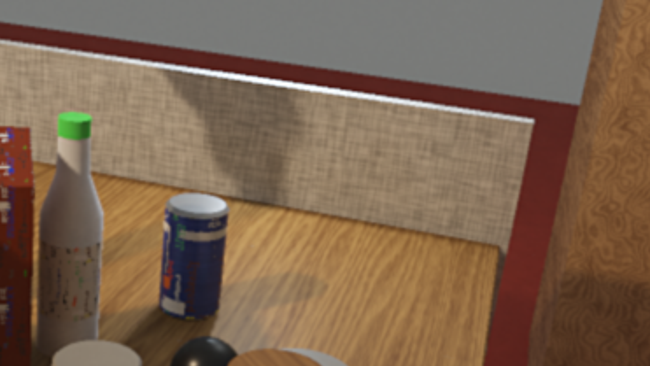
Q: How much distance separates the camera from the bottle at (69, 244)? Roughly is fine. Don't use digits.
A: Ninety-two centimetres
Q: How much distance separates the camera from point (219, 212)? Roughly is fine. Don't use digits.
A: One hundred four centimetres
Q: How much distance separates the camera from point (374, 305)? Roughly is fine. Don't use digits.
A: One hundred seventeen centimetres
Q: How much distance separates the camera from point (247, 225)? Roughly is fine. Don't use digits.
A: One hundred thirty-six centimetres
